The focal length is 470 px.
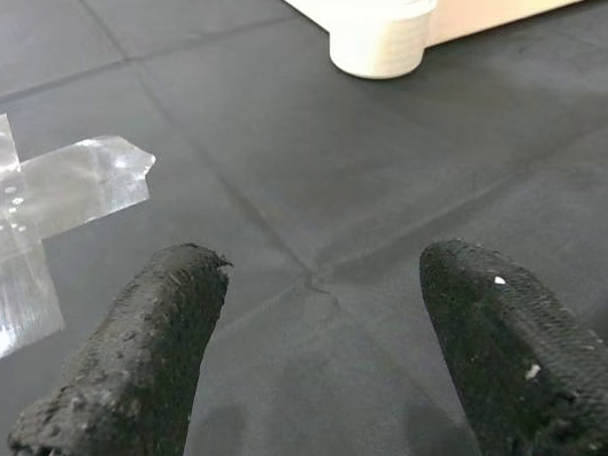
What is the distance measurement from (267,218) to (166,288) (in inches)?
4.66

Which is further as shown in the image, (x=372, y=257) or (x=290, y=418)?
(x=372, y=257)

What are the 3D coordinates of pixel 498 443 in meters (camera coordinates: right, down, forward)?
(0.030, 0.034, 0.075)

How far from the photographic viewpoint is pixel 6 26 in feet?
1.028

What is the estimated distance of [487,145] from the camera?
0.224 metres

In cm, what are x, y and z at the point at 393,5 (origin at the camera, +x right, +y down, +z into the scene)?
(4.3, -10.7, 22.6)

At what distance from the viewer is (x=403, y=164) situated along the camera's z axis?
21.5 centimetres

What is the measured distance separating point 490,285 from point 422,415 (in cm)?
7.9

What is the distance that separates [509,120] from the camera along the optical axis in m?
0.237

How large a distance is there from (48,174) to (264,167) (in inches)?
3.82

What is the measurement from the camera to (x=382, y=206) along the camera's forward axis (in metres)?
0.198

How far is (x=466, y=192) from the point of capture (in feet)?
0.667

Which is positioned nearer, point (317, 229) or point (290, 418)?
point (290, 418)

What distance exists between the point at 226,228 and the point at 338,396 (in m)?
0.080

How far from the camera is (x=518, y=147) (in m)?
0.224

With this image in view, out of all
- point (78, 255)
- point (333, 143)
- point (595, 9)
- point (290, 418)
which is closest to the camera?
point (290, 418)

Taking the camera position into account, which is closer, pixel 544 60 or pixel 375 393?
pixel 375 393

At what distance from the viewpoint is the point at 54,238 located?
181mm

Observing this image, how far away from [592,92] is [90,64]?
28.4 cm

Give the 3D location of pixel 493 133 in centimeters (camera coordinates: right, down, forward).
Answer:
(9.2, -4.5, 23.0)

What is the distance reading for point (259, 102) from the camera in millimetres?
247

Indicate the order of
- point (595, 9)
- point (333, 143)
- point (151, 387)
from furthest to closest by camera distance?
1. point (595, 9)
2. point (333, 143)
3. point (151, 387)

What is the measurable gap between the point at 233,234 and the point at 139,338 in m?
0.123
